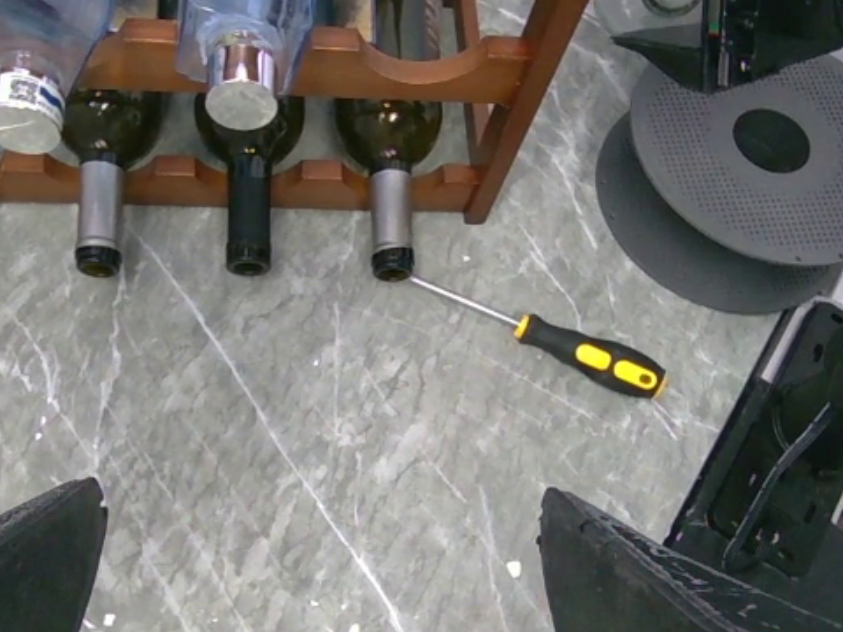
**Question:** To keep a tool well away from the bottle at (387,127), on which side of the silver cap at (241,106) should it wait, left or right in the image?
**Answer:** left

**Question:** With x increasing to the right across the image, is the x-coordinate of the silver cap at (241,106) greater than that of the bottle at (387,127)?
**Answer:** no

